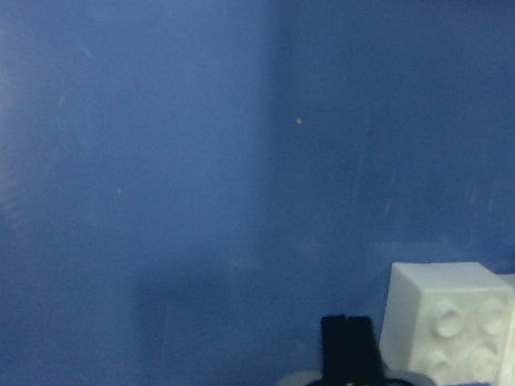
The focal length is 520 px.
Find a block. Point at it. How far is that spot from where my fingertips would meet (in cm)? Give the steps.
Where the fingertips would meet: pixel (345, 349), depth ≈ 16.0 cm
Block: pixel (448, 314), depth ≈ 15.1 cm
Ahead = object depth − fingertip depth = 15.1 − 16.0 = -0.9 cm
Right of the fingertips ≈ 2.9 cm
Down from the fingertips ≈ -1.3 cm
Total distance = √(ahead² + right² + down²) = √((-0.9)² + 2.9² + (-1.3)²) = 3.3 cm
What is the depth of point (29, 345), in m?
0.14
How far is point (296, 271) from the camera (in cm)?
15.6
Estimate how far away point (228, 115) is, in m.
0.14
